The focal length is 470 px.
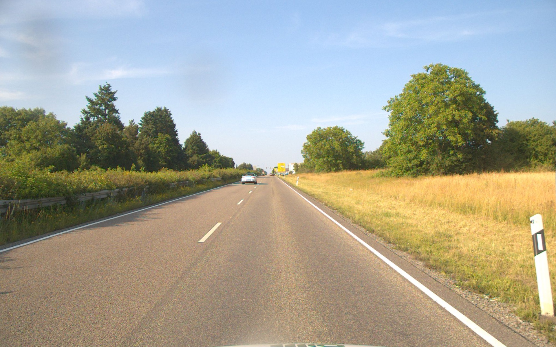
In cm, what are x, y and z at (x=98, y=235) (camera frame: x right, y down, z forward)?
(-442, 149, 1120)

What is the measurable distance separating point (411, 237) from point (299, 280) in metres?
5.71

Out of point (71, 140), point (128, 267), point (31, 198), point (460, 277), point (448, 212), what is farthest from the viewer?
point (71, 140)

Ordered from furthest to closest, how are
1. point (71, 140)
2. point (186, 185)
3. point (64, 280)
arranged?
point (71, 140)
point (186, 185)
point (64, 280)

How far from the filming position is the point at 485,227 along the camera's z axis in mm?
13776

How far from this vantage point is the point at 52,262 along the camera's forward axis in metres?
8.00

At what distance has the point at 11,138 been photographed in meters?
67.3

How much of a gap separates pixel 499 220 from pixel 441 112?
3422cm

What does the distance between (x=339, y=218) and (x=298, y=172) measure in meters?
38.4

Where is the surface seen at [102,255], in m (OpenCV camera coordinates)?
(-3.26, 1.47, 8.50)

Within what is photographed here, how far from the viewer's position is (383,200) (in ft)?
85.4

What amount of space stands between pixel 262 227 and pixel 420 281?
22.9ft

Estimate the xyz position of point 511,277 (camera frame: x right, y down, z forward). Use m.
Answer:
(3.44, 1.53, 7.03)

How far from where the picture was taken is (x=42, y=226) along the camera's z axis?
471 inches

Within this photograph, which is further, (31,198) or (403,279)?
(31,198)

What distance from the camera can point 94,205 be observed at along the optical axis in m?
16.1

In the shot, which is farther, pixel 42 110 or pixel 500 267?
pixel 42 110

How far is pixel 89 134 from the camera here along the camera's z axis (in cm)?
7313

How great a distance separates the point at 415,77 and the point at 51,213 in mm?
42281

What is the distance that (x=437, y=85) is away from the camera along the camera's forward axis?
4620cm

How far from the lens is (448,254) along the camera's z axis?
9.01m

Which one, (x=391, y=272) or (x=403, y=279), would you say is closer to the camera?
(x=403, y=279)

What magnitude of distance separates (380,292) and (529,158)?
54350 millimetres
